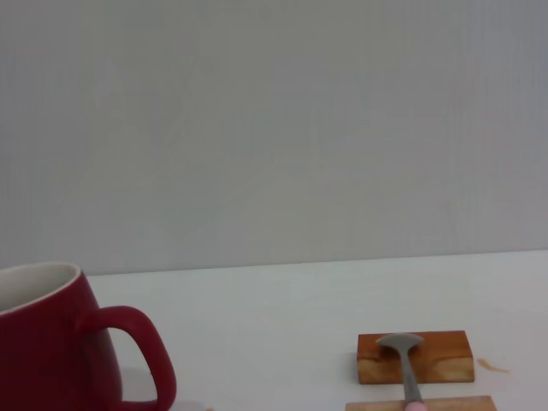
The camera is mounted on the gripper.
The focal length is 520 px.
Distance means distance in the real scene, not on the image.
<question>I'd like to know the distance between the point at (391, 56) and the point at (472, 214). Roughly is fine. Write numbers in words.</question>
<answer>One hundred fifty-three millimetres</answer>
<question>Is the distance from the camera to the spoon greater than the distance to the point at (237, 121)? Don't guess: give 'skip' if it isn't shown.</question>
<answer>No</answer>
<question>Estimate the distance from the camera to the point at (397, 304). Roughly is fine. Write numbers in words.</question>
<answer>Three hundred eighty-nine millimetres</answer>
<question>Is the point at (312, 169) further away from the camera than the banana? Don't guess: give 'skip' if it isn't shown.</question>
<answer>skip</answer>
